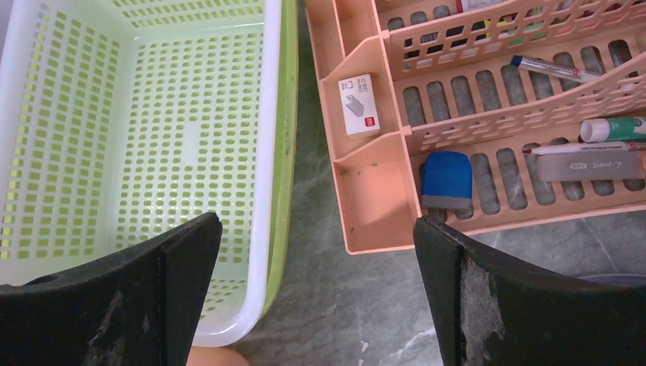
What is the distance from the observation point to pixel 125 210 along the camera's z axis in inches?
14.47

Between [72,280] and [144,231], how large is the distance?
0.322 meters

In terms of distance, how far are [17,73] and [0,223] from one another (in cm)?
13.6

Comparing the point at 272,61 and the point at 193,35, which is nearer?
the point at 272,61

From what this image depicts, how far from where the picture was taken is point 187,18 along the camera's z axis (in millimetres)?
375

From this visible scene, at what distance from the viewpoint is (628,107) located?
0.888ft

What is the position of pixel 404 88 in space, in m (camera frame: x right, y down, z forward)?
(0.077, -0.095, 0.336)

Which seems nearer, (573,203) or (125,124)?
(573,203)

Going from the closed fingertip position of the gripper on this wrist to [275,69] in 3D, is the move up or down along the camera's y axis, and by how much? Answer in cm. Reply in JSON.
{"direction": "up", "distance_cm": 10.3}

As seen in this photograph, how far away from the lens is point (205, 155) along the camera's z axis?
35.9 cm

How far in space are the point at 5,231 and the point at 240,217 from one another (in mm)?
202

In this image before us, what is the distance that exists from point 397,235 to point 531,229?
0.120 metres

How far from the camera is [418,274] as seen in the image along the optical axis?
31.2 centimetres

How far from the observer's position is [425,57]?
303mm

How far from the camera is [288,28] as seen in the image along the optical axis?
0.876 ft

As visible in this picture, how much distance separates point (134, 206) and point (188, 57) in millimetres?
183

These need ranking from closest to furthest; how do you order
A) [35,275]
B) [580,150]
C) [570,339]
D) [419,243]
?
[570,339] → [419,243] → [580,150] → [35,275]

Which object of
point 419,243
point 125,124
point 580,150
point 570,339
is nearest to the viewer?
point 570,339

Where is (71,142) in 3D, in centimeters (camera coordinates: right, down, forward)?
(-26.6, -4.0, 33.7)

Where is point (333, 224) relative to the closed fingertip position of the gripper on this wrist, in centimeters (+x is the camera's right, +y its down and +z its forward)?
(1.0, 2.5, 18.4)

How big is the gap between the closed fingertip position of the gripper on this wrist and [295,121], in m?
0.140

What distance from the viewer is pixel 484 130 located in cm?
27.6

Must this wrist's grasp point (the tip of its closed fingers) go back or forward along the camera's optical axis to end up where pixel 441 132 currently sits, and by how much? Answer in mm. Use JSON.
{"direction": "forward", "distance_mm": 112}

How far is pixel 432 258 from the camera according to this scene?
123 millimetres

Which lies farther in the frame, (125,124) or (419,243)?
(125,124)

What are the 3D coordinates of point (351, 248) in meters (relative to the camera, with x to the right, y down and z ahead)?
(0.020, 0.060, 0.295)

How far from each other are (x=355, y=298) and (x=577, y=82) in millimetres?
292
